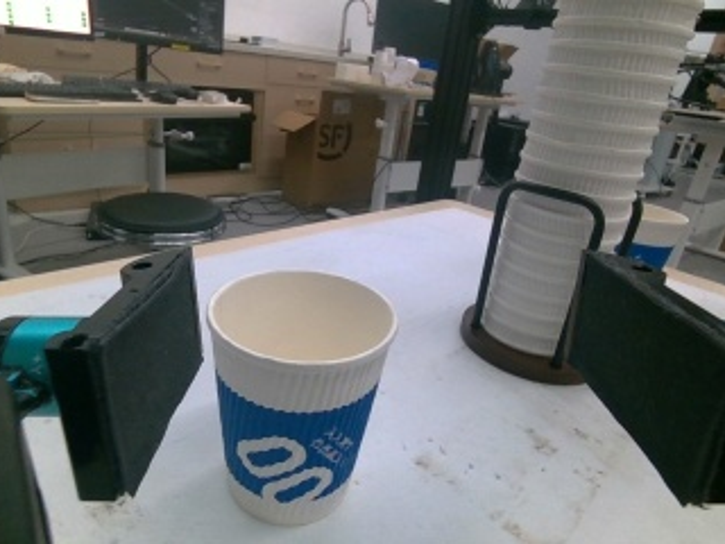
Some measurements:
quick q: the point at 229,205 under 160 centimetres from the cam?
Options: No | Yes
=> No
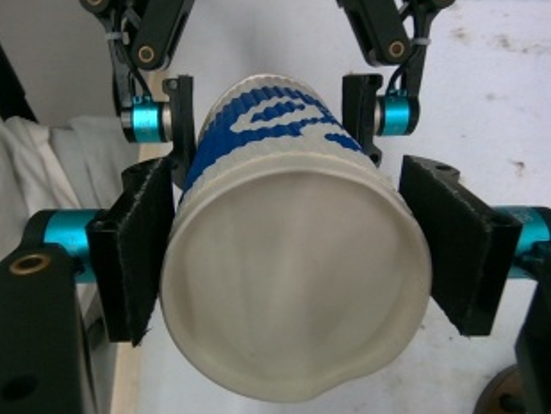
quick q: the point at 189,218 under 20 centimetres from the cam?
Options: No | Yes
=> Yes
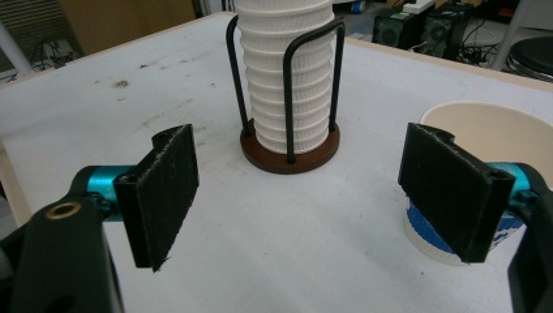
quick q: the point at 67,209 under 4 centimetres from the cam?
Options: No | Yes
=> No
